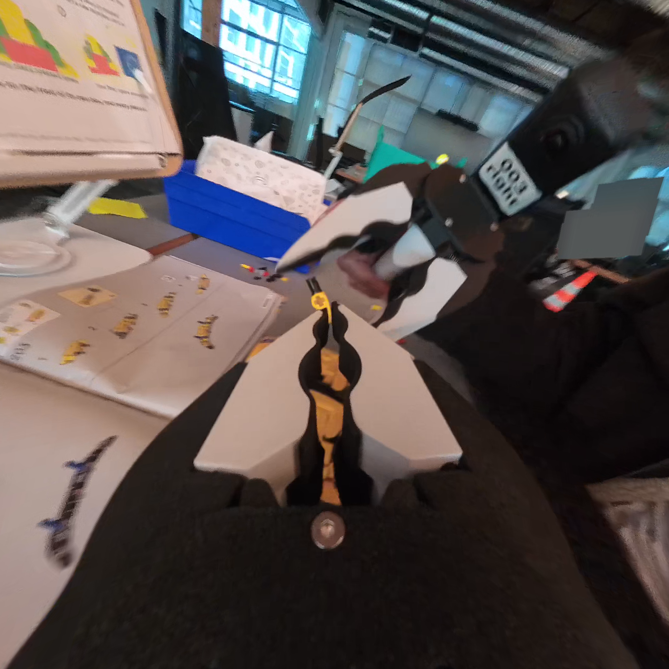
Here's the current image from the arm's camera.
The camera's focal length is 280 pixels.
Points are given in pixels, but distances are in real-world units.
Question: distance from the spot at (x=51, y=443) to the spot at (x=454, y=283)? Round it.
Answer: 28 cm

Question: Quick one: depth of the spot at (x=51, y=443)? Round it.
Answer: 18 cm

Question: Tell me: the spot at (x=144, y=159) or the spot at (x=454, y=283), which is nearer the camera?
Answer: The spot at (x=454, y=283)

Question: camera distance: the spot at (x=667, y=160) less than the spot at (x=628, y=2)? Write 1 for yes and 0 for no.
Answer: 0

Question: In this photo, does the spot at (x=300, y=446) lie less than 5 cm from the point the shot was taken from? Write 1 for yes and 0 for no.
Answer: 0

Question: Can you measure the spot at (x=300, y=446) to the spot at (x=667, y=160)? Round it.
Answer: 773 cm

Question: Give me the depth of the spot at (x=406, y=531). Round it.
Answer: 5 cm

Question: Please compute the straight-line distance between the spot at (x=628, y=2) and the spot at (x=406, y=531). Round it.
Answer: 601 cm

